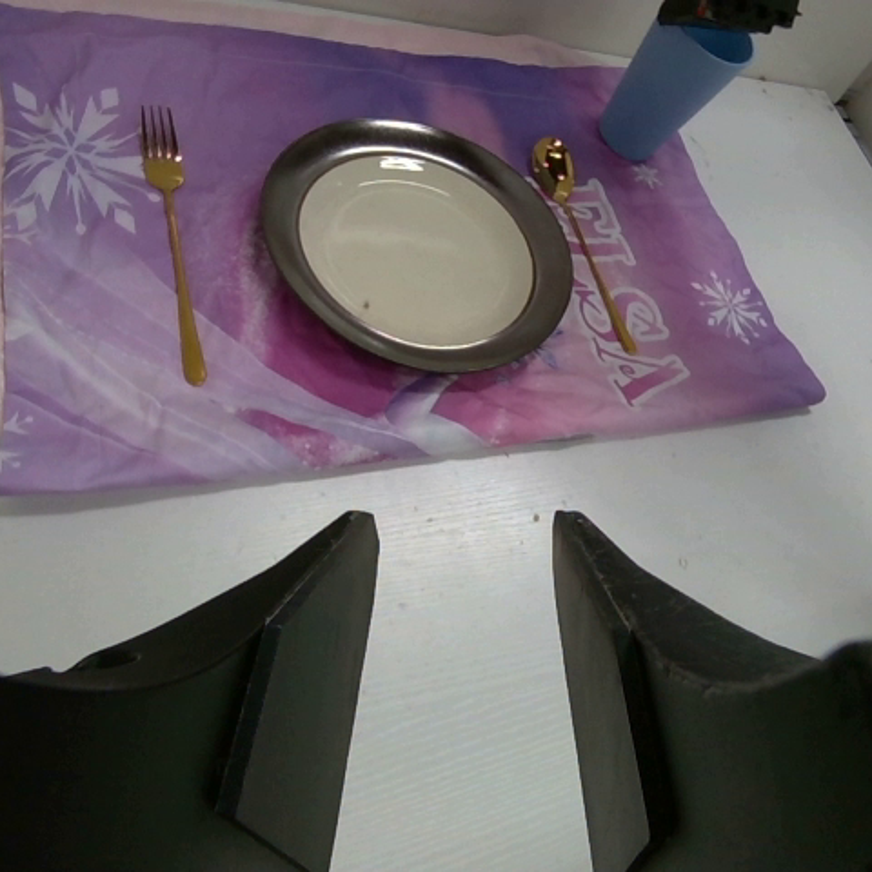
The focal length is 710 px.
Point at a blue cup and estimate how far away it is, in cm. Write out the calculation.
Pixel: (683, 64)
Edge pixels: (638, 49), (698, 110)
Apparent size = sqrt((698 - 638)^2 + (110 - 49)^2) = 86 px
True size ≈ 7.1 cm
Distance = focal length * true size / apparent size = 710 * 7.1 / 86 = 58.6 cm
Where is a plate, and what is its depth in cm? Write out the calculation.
Pixel: (416, 244)
Edge pixels: (269, 171), (562, 317)
Apparent size = sqrt((562 - 269)^2 + (317 - 171)^2) = 327 px
True size ≈ 22.2 cm
Distance = focal length * true size / apparent size = 710 * 22.2 / 327 = 48.2 cm
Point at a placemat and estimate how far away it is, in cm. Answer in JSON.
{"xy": [102, 413], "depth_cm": 38.5}
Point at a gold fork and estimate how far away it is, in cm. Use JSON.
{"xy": [158, 131], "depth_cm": 48.3}
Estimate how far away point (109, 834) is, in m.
0.052
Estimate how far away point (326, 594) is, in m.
0.105
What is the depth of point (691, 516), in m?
0.501
